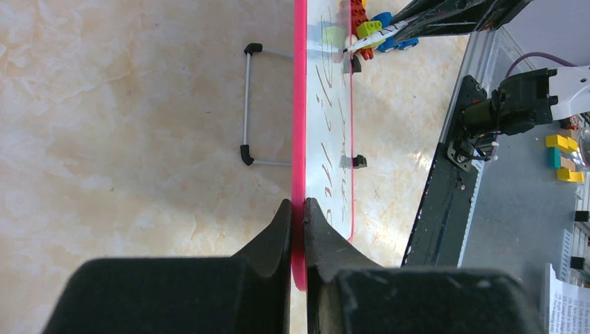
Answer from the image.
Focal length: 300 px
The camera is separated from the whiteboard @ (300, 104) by 145 mm.
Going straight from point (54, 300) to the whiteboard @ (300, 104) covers 290 mm.
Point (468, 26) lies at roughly 297 mm from the camera.
